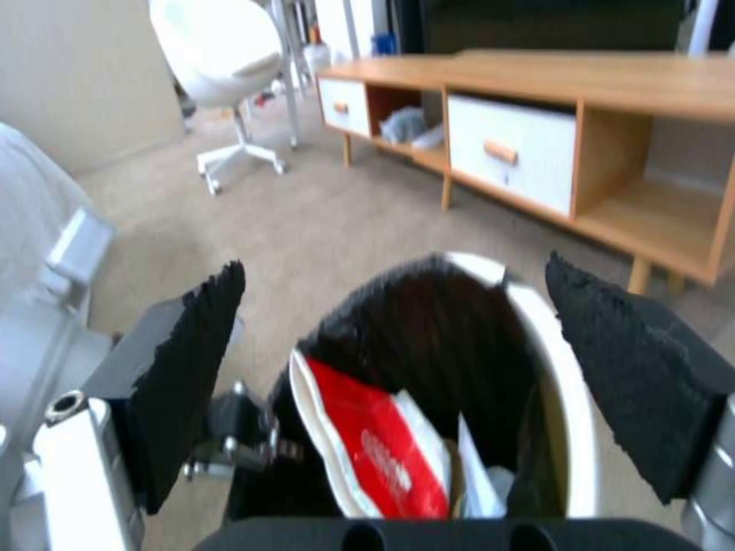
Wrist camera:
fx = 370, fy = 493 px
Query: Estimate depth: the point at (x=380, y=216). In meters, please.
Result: Approx. 1.517 meters
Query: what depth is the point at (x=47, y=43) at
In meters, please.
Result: Approx. 2.859 meters
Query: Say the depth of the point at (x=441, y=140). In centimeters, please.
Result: Approx. 146.2 centimeters
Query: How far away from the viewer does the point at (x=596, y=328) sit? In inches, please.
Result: Approx. 3.9 inches
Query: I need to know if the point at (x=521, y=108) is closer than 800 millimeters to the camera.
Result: No
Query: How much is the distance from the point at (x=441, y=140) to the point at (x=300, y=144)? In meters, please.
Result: Approx. 1.286 meters
